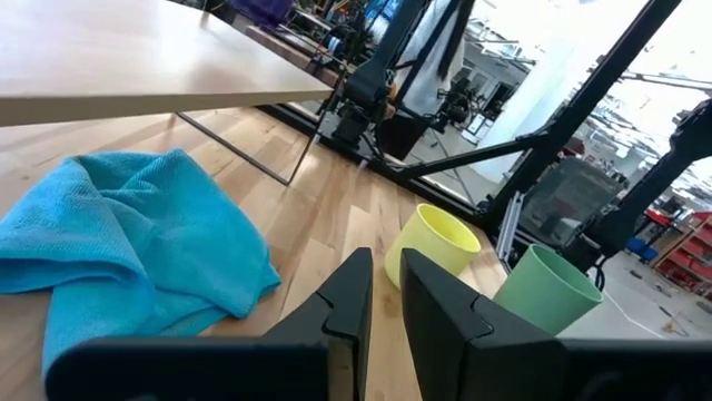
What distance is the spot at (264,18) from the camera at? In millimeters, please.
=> 362 mm
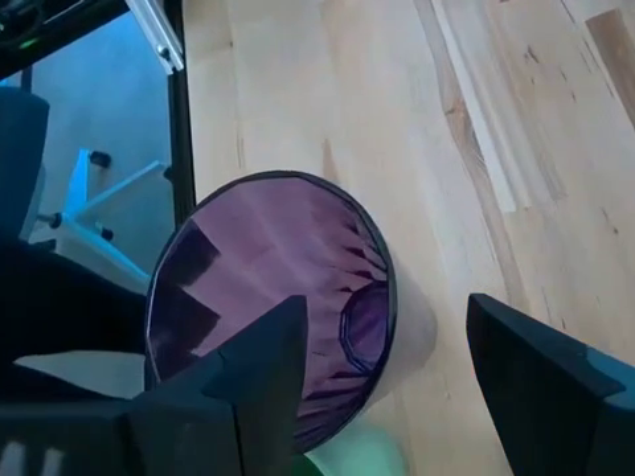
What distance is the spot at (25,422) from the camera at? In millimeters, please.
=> 37 mm
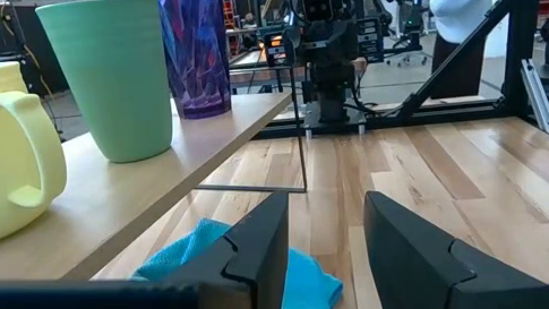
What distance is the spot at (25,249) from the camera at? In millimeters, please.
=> 197 mm
